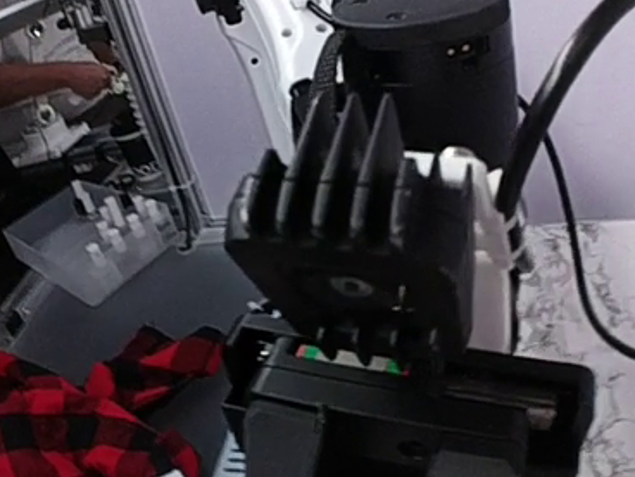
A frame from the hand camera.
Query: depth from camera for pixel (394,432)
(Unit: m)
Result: 0.138 meters
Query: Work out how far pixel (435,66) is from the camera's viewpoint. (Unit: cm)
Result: 16.2 centimeters
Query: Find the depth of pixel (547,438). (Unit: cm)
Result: 14.7 centimeters
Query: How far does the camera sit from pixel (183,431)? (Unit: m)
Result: 0.548 meters
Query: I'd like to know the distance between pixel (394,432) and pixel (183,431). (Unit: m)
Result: 0.458 meters
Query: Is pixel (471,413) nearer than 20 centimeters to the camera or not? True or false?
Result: true
